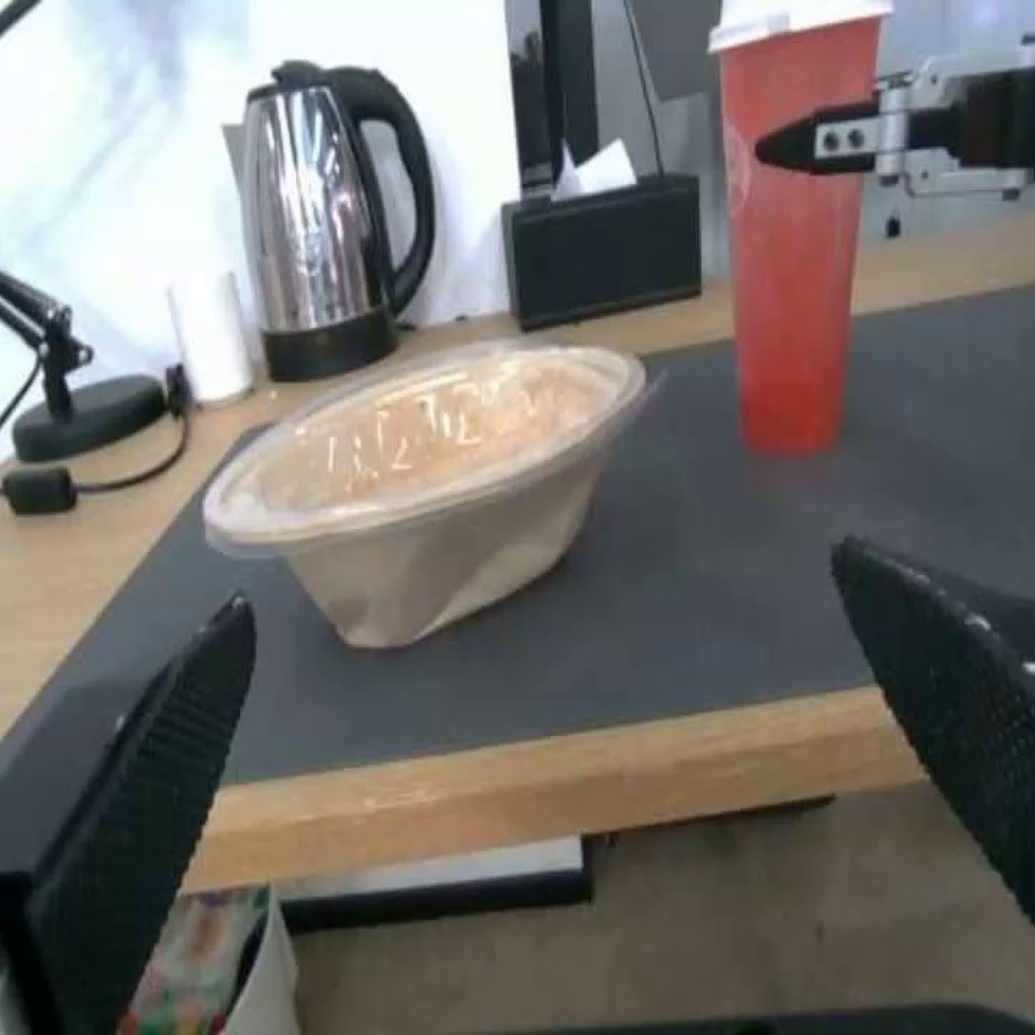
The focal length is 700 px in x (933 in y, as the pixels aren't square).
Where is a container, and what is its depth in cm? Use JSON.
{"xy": [378, 462], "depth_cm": 36.9}
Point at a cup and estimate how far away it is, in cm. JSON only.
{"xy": [795, 55], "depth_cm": 33.1}
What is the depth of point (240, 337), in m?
0.732
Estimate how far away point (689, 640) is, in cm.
28.3
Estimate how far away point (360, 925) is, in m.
1.279
